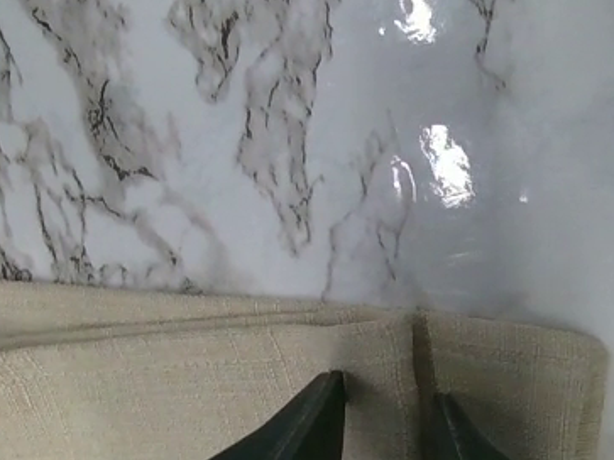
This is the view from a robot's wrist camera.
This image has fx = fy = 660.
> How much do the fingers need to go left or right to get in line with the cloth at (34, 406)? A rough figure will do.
95 millimeters to the left.
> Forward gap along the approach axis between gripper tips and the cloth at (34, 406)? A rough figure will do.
Around 17 millimeters.
